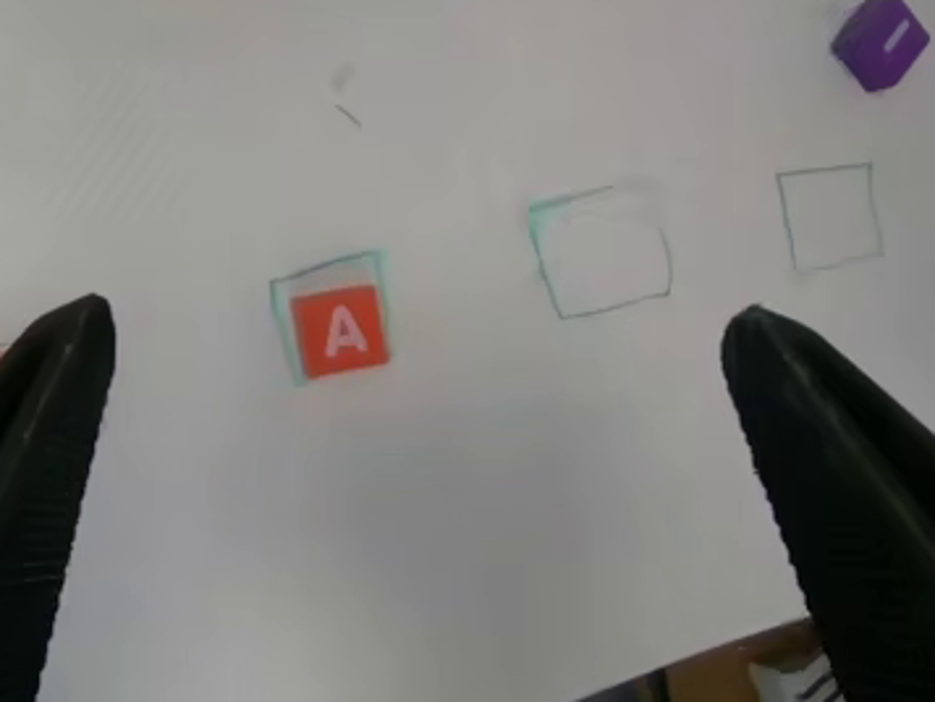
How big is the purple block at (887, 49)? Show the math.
True size ≈ 3.4 cm
Edge pixels: (852, 14), (908, 69)
Size in the image = √((908 − 852)² + (69 − 14)²) = 78 px
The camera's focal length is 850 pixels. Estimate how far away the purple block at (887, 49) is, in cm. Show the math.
Distance from the camera = focal length × true size / size in the image = 850 × 3.4 / 78 = 37.1 cm
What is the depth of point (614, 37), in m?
0.345
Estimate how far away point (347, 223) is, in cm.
32.1
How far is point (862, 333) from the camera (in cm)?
38.7
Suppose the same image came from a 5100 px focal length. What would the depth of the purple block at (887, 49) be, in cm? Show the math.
Distance from the camera = focal length × true size / size in the image = 5100 × 3.4 / 78 = 222.3 cm
